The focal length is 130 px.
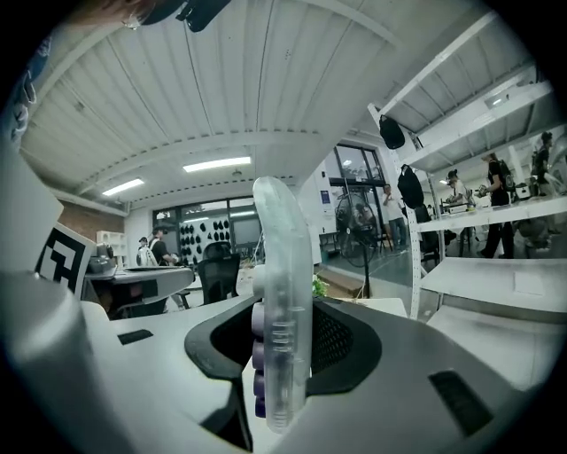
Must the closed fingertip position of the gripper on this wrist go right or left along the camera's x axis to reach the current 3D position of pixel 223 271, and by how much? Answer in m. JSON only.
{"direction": "left", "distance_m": 0.566}

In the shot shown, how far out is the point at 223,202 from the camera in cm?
379.8

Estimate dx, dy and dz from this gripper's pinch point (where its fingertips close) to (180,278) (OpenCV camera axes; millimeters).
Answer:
(-129, 13, 34)

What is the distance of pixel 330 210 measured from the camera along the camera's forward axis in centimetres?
414.8

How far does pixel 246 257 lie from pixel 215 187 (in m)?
2.23

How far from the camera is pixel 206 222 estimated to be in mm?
3621

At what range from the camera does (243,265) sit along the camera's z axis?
12.048ft

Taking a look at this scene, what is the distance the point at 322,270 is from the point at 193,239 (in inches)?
143.85

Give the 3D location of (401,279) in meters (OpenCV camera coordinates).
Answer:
(1.548, 0.686, 1.369)

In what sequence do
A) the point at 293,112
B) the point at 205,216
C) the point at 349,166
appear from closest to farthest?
the point at 293,112 → the point at 205,216 → the point at 349,166

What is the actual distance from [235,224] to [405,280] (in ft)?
13.13

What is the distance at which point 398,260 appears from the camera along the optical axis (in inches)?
84.78

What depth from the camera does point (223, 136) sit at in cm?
177.9

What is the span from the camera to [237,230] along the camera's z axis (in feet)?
12.46

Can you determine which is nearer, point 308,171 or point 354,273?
point 354,273

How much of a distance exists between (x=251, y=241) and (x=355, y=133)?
609.2 centimetres

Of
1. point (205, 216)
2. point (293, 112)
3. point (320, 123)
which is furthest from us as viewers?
point (205, 216)

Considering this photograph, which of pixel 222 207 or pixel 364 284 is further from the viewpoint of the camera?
pixel 222 207

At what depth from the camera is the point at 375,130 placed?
4384mm

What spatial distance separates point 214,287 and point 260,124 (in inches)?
90.40

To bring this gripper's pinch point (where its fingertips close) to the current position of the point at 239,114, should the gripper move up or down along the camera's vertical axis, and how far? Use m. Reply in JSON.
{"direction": "up", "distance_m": 1.660}

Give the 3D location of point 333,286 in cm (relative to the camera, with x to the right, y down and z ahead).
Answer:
(82.7, 100.5, 210.0)

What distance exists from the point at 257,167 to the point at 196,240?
2718mm

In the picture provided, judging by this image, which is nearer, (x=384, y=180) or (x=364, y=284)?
(x=364, y=284)

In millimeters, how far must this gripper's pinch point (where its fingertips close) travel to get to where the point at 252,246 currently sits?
3887

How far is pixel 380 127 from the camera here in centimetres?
65.1

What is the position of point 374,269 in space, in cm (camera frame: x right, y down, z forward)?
(159.6, 73.4, 207.5)
